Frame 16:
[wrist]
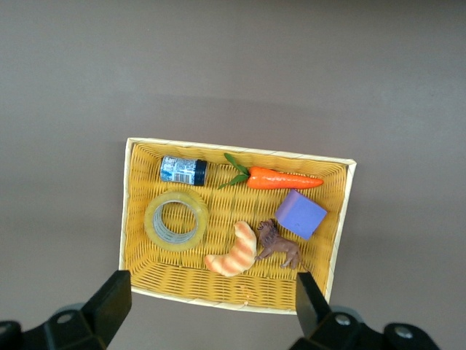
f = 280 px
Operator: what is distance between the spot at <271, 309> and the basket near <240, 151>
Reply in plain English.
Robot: Looks like 24 cm.
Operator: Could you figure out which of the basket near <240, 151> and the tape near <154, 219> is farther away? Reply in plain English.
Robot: The tape is more distant.
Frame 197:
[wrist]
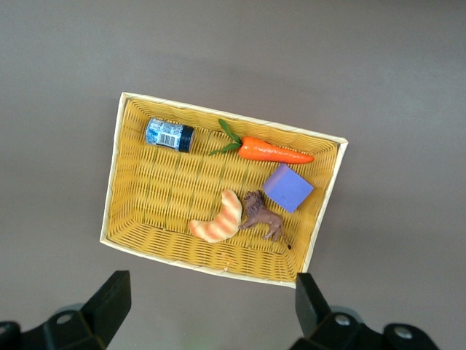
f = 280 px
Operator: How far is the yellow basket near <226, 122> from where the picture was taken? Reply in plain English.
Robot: I'd estimate 41 cm.
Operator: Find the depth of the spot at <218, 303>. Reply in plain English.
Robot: It's roughly 55 cm from the lens.
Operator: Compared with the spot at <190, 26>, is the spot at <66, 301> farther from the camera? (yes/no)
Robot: yes
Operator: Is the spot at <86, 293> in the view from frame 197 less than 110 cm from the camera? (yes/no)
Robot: yes
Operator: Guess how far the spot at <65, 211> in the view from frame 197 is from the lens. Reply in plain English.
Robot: Around 52 cm.
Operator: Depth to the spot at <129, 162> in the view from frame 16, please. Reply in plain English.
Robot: Around 44 cm.
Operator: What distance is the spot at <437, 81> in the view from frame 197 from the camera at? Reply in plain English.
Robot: I'd estimate 47 cm.
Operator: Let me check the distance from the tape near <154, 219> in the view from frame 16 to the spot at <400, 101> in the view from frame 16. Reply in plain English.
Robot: roughly 46 cm
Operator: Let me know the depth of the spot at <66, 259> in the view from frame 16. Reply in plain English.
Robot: The depth is 53 cm.
